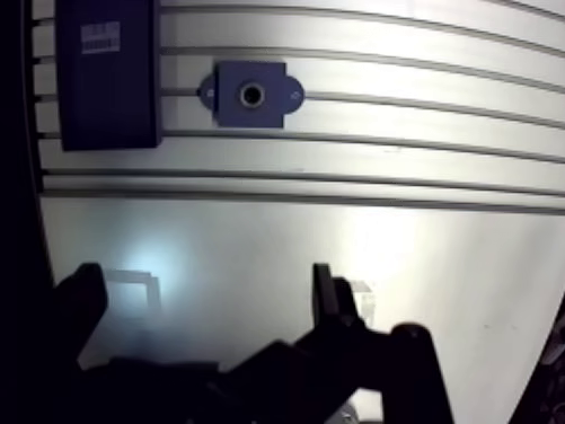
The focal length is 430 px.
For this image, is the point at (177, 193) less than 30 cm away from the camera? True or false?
False.
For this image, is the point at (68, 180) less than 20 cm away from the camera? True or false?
False.
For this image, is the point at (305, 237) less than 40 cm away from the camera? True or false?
False.
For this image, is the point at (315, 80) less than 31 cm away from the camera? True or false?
False.
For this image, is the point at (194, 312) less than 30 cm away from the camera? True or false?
False.
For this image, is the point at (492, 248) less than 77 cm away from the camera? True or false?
True.
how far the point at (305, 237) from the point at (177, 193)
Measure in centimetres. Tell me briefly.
Estimated: 17.0 cm.
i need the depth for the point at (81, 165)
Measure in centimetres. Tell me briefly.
Approximately 51.5 cm.
